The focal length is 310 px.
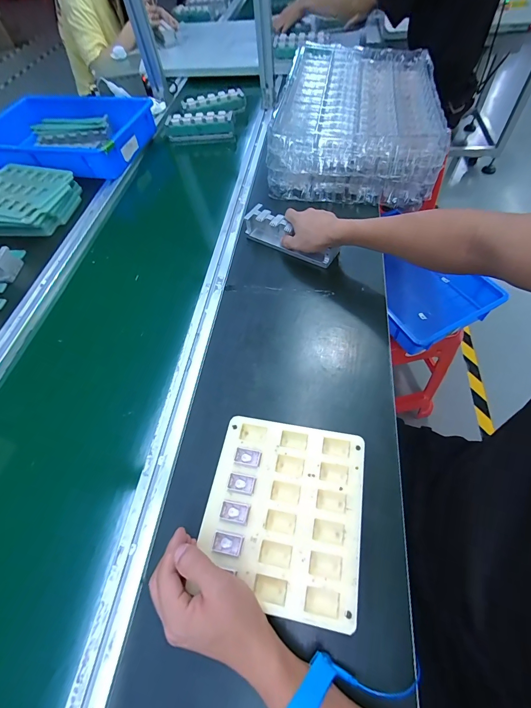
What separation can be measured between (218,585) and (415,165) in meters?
0.754

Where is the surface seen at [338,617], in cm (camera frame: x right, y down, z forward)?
(7.3, 26.4, 30.4)

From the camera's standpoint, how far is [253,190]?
729 millimetres

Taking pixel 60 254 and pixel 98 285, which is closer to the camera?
pixel 60 254

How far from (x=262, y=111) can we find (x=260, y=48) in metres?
0.158

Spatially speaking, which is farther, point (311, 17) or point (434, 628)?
point (311, 17)

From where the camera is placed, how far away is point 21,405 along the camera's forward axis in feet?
2.931

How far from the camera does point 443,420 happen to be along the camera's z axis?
115.1 cm

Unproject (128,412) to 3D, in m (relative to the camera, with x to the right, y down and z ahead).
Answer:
(-0.479, 0.207, 1.110)

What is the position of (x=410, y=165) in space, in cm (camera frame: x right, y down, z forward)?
(29.0, -37.6, 61.1)

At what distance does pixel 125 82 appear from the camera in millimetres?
1009

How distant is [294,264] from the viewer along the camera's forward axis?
612 mm

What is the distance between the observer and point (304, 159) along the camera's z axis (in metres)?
0.641

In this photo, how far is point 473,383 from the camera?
120.2 centimetres

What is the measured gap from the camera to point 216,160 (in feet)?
3.267

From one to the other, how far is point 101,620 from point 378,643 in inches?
11.63

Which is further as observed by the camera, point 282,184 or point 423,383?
point 423,383

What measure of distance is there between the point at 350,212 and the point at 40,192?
706mm

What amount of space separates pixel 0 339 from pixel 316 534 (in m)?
0.631

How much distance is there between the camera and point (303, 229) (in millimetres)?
555

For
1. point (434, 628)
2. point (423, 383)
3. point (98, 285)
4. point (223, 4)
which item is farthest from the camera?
point (223, 4)

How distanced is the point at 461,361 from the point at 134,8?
1570 mm

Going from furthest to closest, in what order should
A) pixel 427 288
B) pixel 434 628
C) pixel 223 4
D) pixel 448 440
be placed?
1. pixel 223 4
2. pixel 427 288
3. pixel 448 440
4. pixel 434 628
